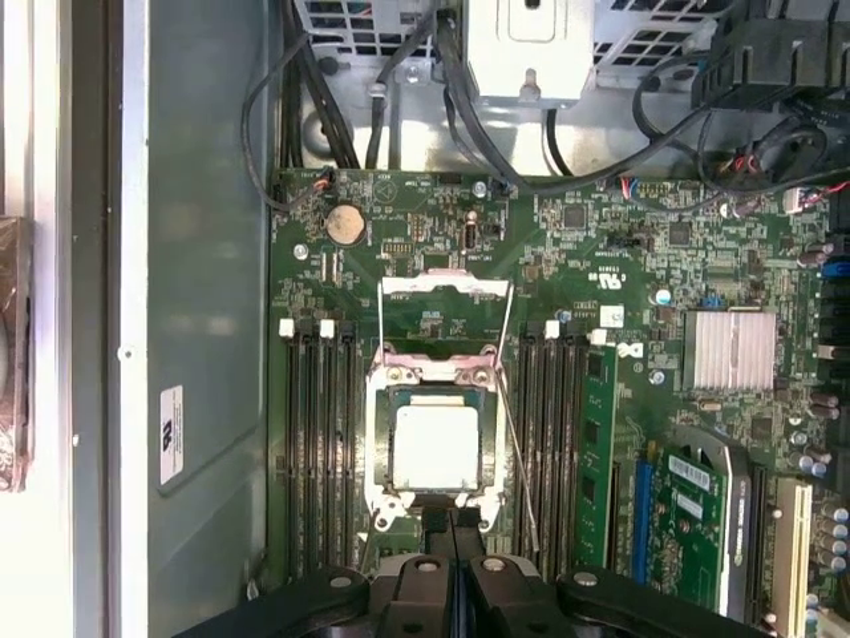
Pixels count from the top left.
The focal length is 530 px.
the silver heatsink @ 731,346 - width - 0.046 m
